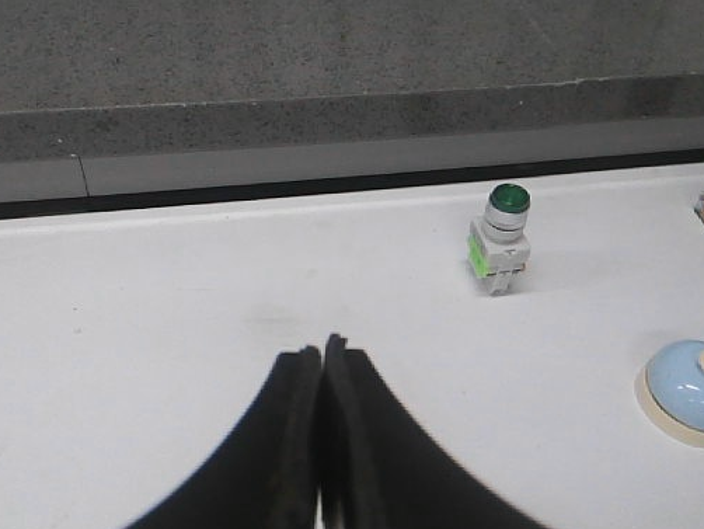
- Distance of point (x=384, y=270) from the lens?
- 509 millimetres
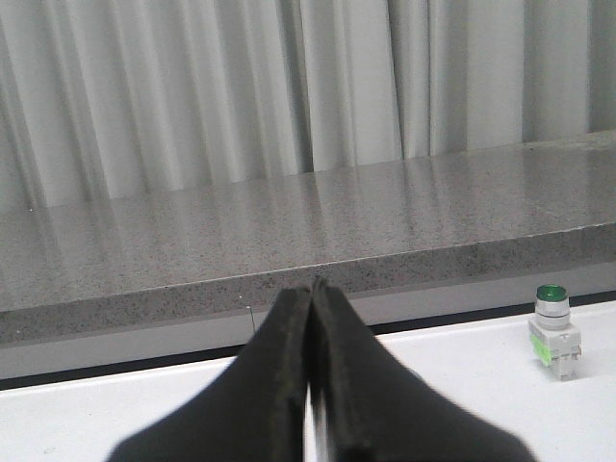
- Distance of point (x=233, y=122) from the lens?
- 1108 millimetres
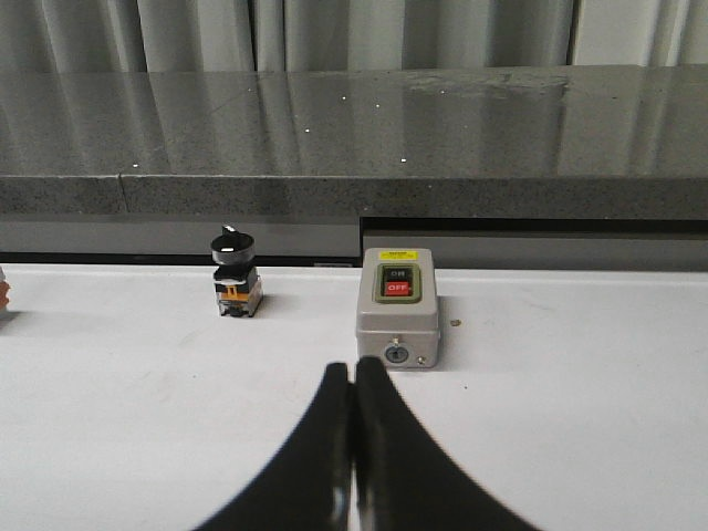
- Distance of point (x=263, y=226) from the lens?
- 524 millimetres
